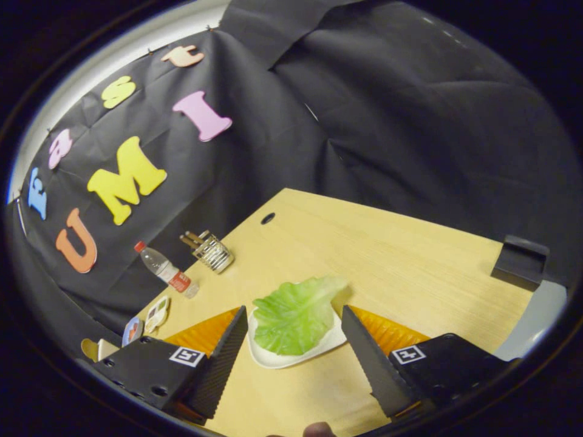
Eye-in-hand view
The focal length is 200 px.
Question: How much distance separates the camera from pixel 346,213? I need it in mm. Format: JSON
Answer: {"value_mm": 371}

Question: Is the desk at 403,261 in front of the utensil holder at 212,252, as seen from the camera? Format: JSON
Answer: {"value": true}

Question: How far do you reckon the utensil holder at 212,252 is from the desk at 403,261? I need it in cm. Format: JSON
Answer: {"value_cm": 43.7}

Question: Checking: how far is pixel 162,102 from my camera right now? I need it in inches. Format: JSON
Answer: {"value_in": 22.8}

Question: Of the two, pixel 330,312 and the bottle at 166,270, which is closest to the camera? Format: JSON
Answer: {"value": "pixel 330,312"}

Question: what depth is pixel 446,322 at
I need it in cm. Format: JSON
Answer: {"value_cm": 11.9}

